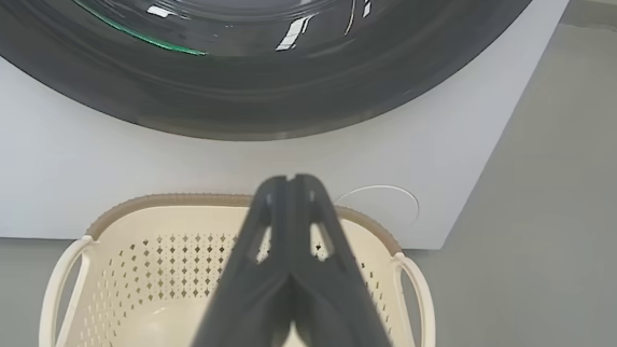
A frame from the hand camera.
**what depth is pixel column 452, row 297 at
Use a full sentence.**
By my estimate, pixel column 452, row 297 is 60.4 cm from the camera.

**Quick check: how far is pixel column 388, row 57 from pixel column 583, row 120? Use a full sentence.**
As the crow flies, pixel column 388, row 57 to pixel column 583, row 120 is 66.3 cm.

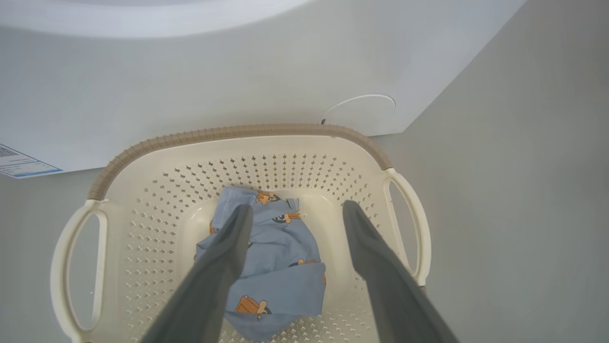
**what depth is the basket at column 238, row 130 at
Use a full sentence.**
By my estimate, the basket at column 238, row 130 is 23.5 cm from the camera.

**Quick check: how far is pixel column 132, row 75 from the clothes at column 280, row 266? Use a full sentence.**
As the crow flies, pixel column 132, row 75 to the clothes at column 280, row 266 is 23.8 cm.

